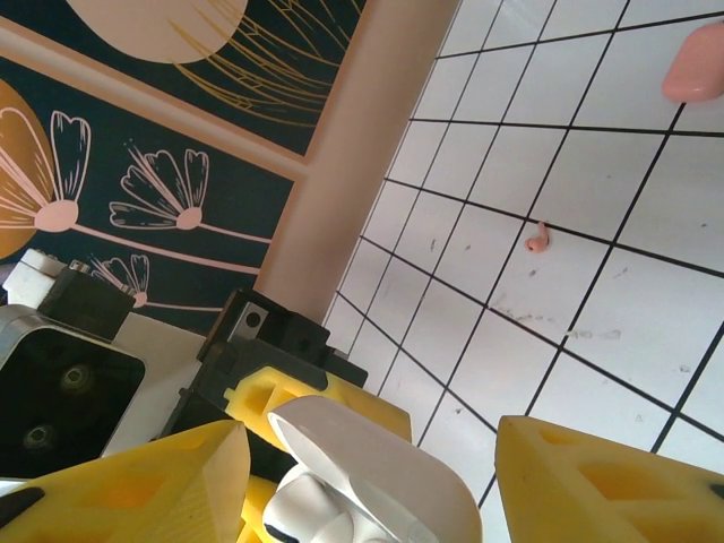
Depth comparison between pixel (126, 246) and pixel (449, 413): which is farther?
pixel (126, 246)

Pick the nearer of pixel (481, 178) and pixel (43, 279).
pixel (43, 279)

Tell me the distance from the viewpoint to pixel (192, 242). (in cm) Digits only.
69.5

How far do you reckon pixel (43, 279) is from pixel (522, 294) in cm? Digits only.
39.8

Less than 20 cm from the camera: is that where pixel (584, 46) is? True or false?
false

